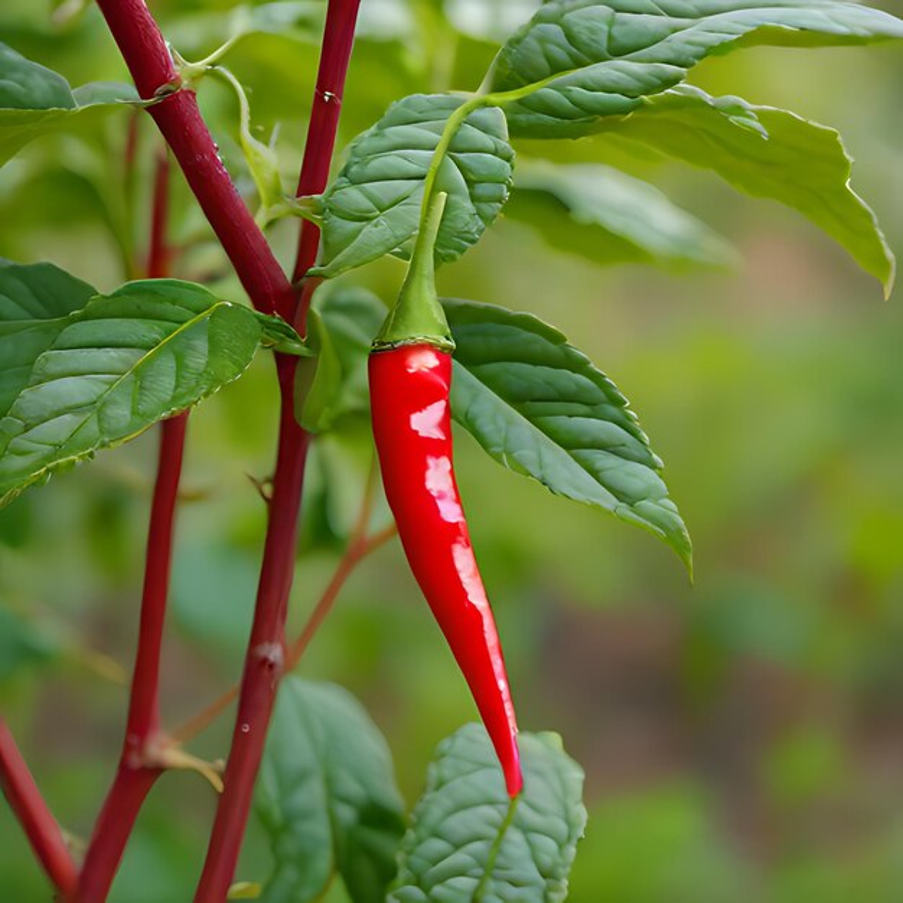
the red chili pepper at 434,489 - width	1 centimetre.
the chili pepper stem at 419,294 size along longest axis	2 centimetres.
longest extent of the red chili pepper at 434,489	9 centimetres.
